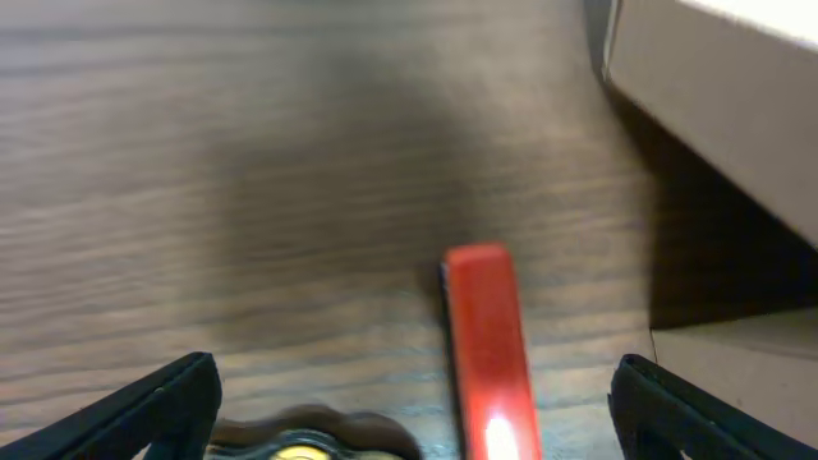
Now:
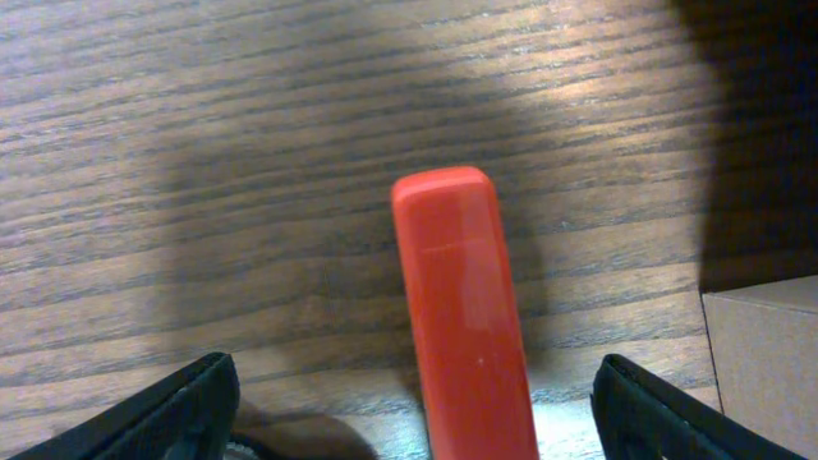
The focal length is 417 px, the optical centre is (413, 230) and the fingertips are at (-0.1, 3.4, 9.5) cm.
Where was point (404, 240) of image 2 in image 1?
[456, 289]
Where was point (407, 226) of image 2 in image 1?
[457, 281]
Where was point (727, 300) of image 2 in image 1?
[674, 337]
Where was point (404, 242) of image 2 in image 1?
[456, 290]
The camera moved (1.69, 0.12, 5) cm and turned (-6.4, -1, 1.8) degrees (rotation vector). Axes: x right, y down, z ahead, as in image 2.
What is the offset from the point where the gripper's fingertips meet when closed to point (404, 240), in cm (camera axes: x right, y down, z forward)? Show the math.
Match in image 1: (456, 289)
Lens distortion: small
Corrected for the turn = (456, 289) rotated by (6.4, 1, -1.8) degrees = (464, 241)
Shift in x = 464 − 404 = 60 px
Pixels from centre = 464 − 413 = 51 px
Depth = (focal length × move right − pixels from centre × move ahead) ÷ shift = (417 × 1.69 − 51 × 5) ÷ 60 = (704.73 − 255) ÷ 60 = 449.73 ÷ 60 = 7.5 cm
Right of the camera = (x − centre x) × depth ÷ focal length = (404 − 413) × 7.5 ÷ 417 = -0.2 cm
Down from the camera = (y − centre y) × depth ÷ focal length = (240 − 230) × 7.5 ÷ 417 = 0.2 cm
From the fingertips = (right, down, depth) − fingertips = (-0.2, 0.2, 7.5) − (-0.1, 3.4, 9.5) = (-0.1, -3.2, -2.0) cm
Between the fingers? no
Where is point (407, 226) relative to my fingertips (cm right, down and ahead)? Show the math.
Match in image 1: (457, 281)
Lens distortion: small
Corrected for the turn = (457, 281) rotated by (6.4, 1, -1.8) degrees = (465, 233)
Shift in x = 465 − 407 = 58 px
Pixels from centre = 465 − 413 = 52 px
Depth = (focal length × move right − pixels from centre × move ahead) ÷ shift = (417 × 1.69 − 52 × 5) ÷ 58 = (704.73 − 260) ÷ 58 = 444.73 ÷ 58 = 7.7 cm
Right of the camera = (x − centre x) × depth ÷ focal length = (407 − 413) × 7.7 ÷ 417 = -0.1 cm
Down from the camera = (y − centre y) × depth ÷ focal length = (226 − 230) × 7.7 ÷ 417 = -0.1 cm
From the fingertips = (right, down, depth) − fingertips = (-0.1, -0.1, 7.7) − (-0.1, 3.4, 9.5) = (0.0, -3.5, -1.8) cm
Between the fingers? no
